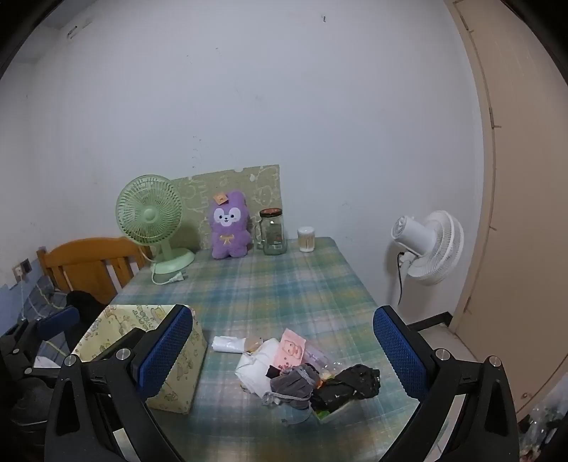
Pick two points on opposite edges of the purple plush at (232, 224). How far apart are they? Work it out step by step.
Actual size ~ 12.2 cm
Endpoints: (211, 226), (247, 223)
Size in pixels = sqrt((247 - 211)**2 + (226 - 223)**2) = 36 px
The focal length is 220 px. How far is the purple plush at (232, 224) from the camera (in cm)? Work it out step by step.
Depth = focal length * actual size / size in pixels = 220 * 12.2 / 36 = 74.6 cm
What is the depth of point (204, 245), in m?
0.81
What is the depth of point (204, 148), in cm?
67.4
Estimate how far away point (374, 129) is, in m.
0.68
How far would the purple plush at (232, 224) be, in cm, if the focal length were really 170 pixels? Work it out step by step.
Depth = focal length * actual size / size in pixels = 170 * 12.2 / 36 = 57.6 cm
